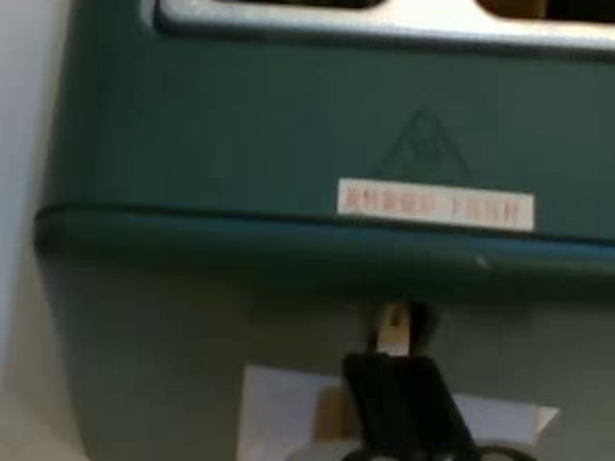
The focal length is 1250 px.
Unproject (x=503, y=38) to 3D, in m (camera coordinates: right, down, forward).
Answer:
(0.032, -0.032, 0.213)

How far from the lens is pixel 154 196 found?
199 mm

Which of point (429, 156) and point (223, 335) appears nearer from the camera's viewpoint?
point (429, 156)

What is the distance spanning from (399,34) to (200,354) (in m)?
0.070

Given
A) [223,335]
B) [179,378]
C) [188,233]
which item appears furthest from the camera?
[179,378]

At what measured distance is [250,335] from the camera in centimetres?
22.4

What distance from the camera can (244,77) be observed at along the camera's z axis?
0.208 meters

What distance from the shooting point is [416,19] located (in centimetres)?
21.4

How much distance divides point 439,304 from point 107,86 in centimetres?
6.5

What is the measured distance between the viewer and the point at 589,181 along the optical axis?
204 mm

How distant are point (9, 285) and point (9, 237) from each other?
0.051 feet

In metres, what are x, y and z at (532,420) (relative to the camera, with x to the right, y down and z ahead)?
(0.044, 0.037, 0.254)

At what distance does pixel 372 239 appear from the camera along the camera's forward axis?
199 mm

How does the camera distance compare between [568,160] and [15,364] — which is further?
[15,364]

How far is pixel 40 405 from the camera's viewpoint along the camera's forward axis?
13.60 inches

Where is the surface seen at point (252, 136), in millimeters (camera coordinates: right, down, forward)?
(-9, -15, 204)

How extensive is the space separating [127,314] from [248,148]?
39 mm

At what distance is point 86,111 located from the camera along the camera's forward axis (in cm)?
20.6

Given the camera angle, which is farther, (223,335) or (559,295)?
(223,335)

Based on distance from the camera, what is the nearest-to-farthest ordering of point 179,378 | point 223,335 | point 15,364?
point 223,335 → point 179,378 → point 15,364

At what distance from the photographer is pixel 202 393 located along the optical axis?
258 mm

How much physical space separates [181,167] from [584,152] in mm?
64
